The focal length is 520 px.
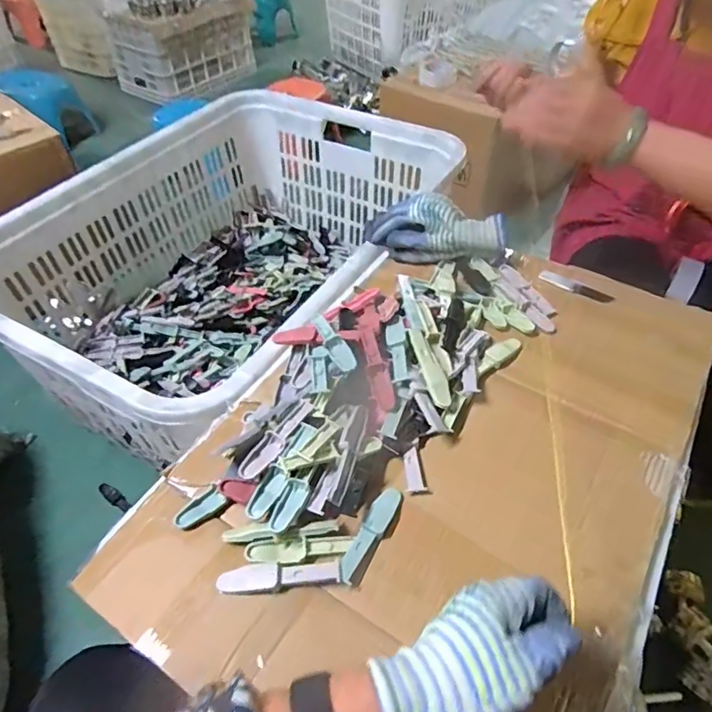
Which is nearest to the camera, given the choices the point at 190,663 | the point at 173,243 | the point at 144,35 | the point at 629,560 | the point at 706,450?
the point at 190,663

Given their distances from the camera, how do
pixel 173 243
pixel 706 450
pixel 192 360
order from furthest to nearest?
pixel 173 243 > pixel 192 360 > pixel 706 450

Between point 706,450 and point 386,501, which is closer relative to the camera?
point 386,501

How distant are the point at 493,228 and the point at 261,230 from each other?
74.7 centimetres

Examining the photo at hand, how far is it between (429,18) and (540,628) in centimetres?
254.3

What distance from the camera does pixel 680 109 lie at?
0.766m

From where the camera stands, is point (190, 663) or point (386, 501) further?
point (386, 501)

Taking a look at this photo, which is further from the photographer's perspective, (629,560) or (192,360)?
(192,360)

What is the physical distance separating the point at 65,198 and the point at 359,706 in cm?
95.2

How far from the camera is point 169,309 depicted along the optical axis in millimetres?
1114

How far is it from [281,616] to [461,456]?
0.236m

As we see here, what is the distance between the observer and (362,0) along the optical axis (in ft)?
7.156

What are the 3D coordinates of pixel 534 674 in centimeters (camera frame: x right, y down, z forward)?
(10.0, 17.7, 27.3)

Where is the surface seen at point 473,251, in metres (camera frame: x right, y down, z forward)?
(0.168, -0.145, 0.737)

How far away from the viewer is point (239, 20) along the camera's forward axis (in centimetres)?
235.2

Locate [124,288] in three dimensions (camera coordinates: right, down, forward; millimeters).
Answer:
(-497, -141, 1128)

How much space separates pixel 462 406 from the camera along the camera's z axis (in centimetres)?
56.7

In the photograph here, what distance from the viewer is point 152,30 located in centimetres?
206.7

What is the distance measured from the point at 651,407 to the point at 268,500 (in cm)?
43.3

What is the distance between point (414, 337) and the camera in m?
0.594

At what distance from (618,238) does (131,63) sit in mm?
2072

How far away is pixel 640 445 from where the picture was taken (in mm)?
536

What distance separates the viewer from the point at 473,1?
7.650 feet
